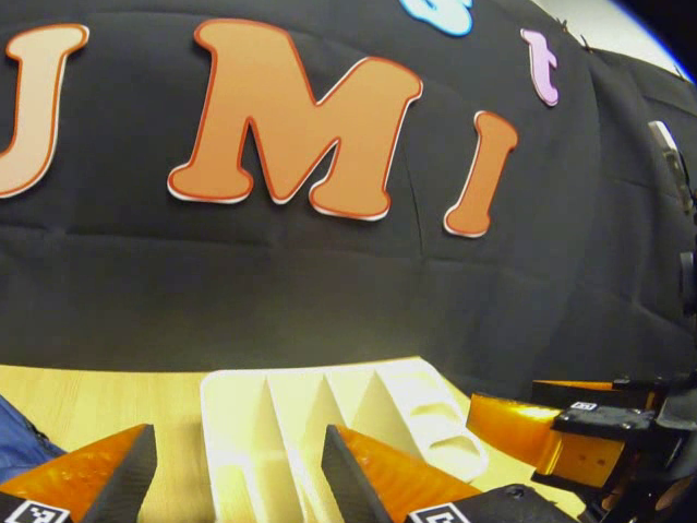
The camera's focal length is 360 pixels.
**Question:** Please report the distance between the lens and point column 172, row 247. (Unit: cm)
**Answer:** Along the camera's viewing axis, point column 172, row 247 is 48.4 cm out.

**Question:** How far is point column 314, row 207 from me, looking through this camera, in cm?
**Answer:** From the lens, point column 314, row 207 is about 55.6 cm away.

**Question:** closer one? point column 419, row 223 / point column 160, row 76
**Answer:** Out of point column 419, row 223 and point column 160, row 76, closest to the camera is point column 160, row 76.

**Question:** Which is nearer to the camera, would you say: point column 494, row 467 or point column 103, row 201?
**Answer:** Looking at point column 494, row 467 and point column 103, row 201, what sits nearer the lens is point column 103, row 201.

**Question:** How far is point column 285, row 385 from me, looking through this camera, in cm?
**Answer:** Relative to the camera, point column 285, row 385 sits at a depth of 43.5 cm.

